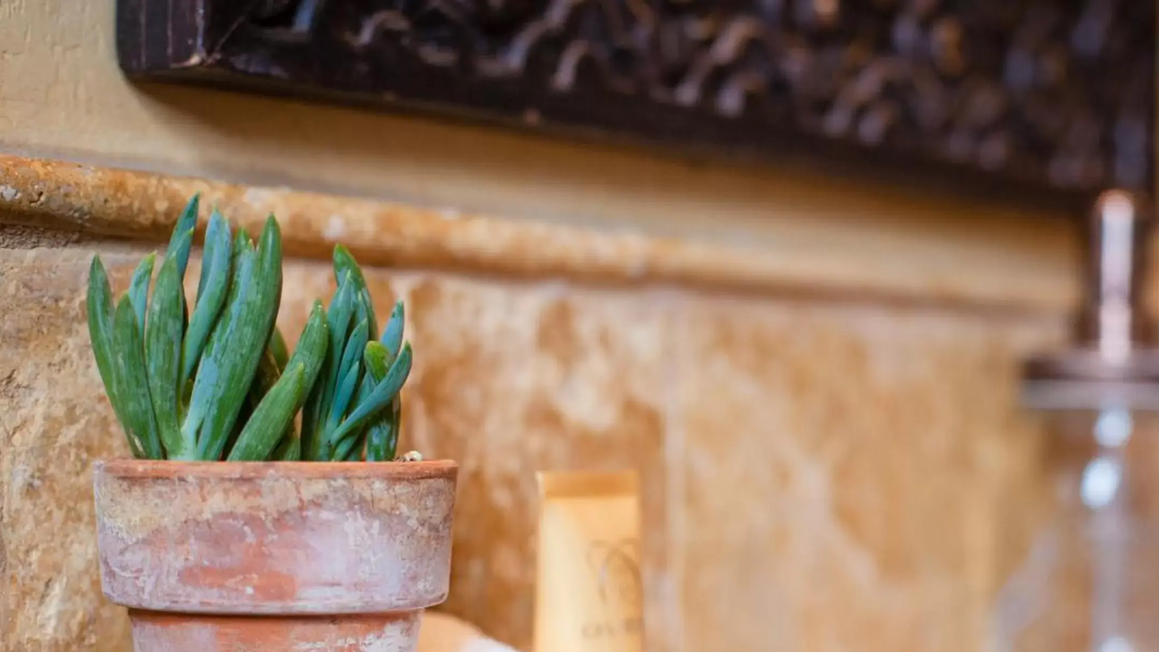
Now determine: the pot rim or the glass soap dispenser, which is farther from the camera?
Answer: Between the glass soap dispenser and the pot rim, the one that lies farther from the camera is the glass soap dispenser.
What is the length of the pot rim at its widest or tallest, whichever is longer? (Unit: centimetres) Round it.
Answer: Lengthwise, the pot rim comes in at around 8 cm.
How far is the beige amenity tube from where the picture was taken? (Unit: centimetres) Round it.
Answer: Measured from the camera, the beige amenity tube is 73 cm away.
